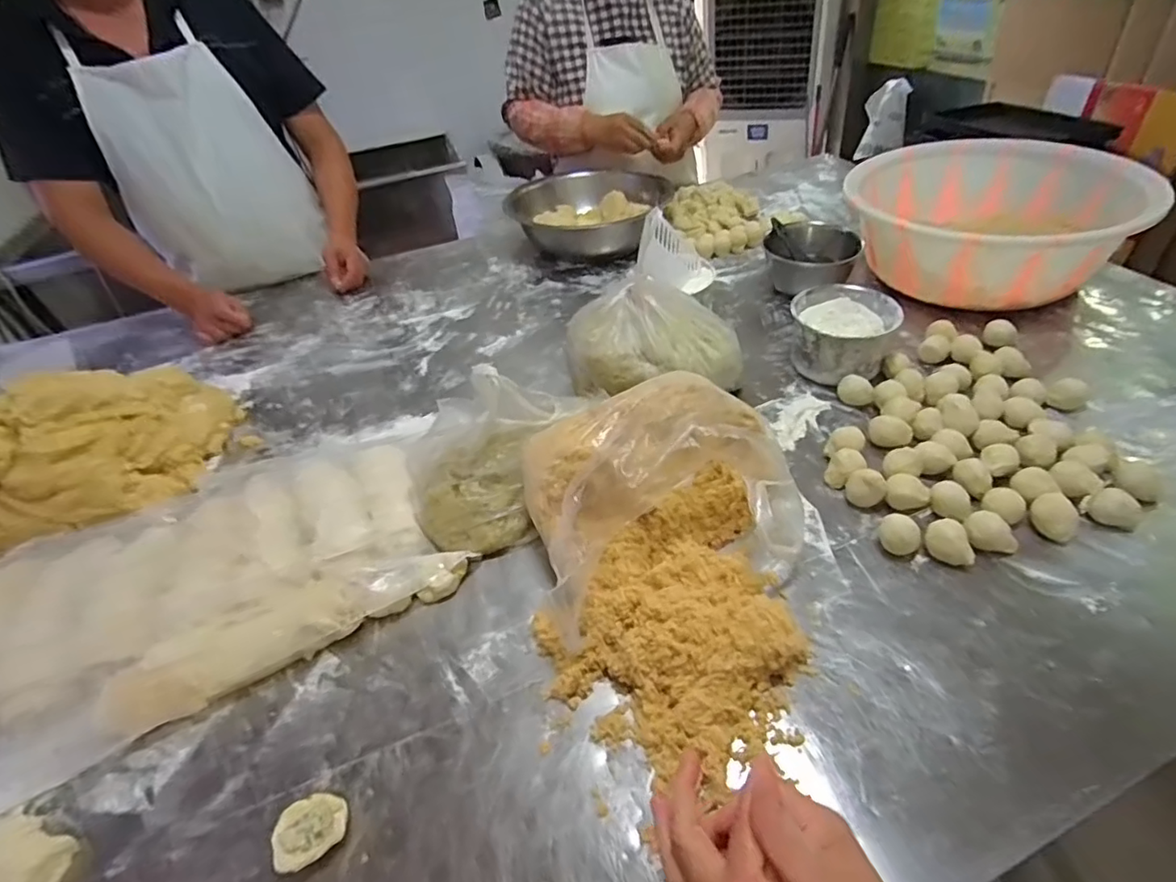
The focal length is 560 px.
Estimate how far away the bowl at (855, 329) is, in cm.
82.9
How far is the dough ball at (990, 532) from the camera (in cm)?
58.5
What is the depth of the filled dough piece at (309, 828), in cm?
44.6
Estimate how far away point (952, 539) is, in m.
0.576
